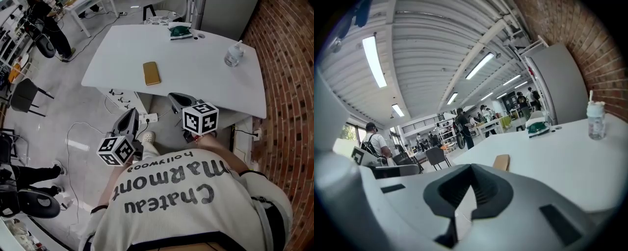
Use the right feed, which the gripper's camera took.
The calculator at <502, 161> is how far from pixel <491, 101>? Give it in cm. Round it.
458 centimetres
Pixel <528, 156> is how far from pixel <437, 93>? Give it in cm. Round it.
385 centimetres
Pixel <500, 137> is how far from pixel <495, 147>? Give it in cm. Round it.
21 centimetres
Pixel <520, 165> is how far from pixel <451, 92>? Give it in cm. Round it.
420 centimetres
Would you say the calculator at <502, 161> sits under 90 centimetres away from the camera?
Yes
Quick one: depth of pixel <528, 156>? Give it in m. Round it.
0.31 metres
